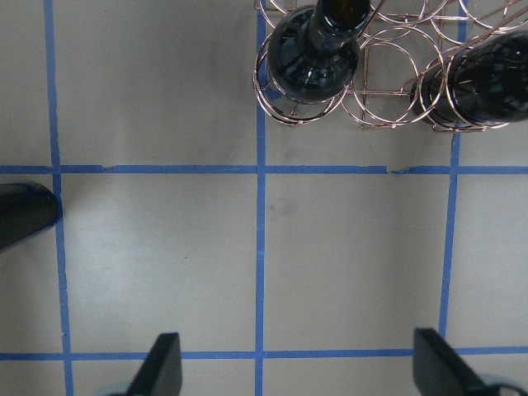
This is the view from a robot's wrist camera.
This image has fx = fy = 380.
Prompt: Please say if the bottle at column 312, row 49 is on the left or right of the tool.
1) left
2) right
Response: 2)

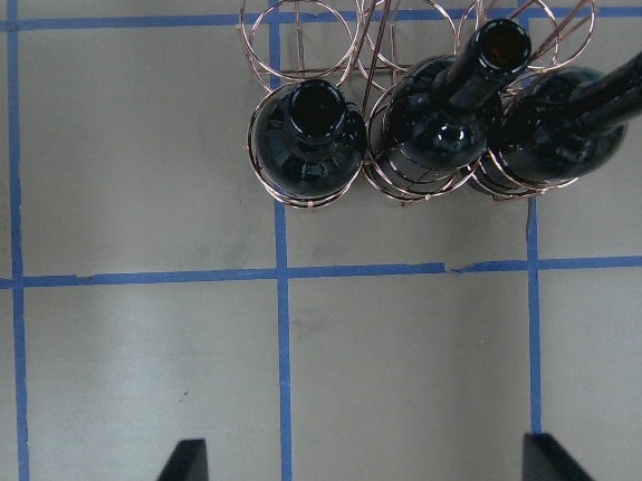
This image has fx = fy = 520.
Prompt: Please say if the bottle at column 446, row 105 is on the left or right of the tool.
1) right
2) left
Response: 1)

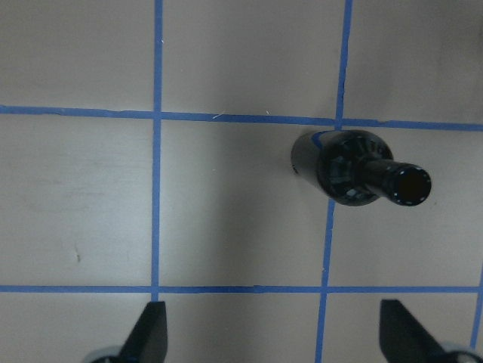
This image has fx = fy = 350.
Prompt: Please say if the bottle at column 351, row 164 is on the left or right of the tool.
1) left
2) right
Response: 2)

